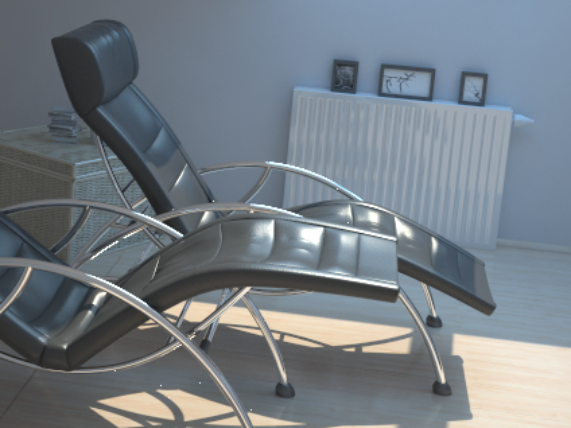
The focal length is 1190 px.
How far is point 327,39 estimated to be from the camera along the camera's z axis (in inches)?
262

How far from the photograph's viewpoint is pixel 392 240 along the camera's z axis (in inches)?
169

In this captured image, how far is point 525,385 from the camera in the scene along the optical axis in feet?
16.2

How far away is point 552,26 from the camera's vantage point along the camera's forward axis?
6552 mm

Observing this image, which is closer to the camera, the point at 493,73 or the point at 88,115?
the point at 88,115

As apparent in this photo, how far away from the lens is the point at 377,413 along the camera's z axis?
14.9 ft

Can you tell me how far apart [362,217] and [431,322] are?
649 millimetres

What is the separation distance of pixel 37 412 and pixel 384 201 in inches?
118

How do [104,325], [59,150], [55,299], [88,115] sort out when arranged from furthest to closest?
[59,150] > [88,115] > [55,299] > [104,325]

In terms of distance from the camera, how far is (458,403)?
470 cm

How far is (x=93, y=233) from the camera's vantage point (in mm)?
5934

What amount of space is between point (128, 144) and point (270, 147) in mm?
2240

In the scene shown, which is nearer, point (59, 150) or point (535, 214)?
point (59, 150)

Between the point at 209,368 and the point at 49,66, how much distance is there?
3.53 metres

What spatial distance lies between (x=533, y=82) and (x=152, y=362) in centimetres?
296

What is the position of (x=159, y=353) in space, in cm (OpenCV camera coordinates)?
(-40, 44, 385)

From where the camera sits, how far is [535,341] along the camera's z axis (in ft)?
17.9

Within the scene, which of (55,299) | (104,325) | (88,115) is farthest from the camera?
(88,115)

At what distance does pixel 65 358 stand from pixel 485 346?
2145mm

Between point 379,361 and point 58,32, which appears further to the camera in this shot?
point 58,32

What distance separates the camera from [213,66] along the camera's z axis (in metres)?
6.76

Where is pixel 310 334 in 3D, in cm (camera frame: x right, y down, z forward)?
(10, 52, 525)

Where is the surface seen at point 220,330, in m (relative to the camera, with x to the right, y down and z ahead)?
(-0.28, 0.50, 5.18)
